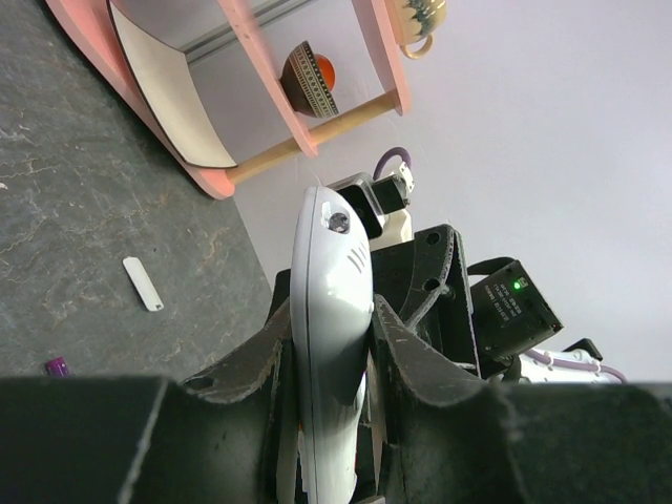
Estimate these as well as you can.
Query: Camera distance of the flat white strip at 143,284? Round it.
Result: Close to 42 cm.
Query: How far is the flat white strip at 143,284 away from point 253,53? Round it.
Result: About 32 cm apart.
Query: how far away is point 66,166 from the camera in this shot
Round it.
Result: Approximately 39 cm.
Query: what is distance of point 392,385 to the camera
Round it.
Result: Estimated at 8 cm.
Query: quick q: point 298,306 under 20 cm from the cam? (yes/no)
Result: yes
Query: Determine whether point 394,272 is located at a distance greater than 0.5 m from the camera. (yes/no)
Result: no
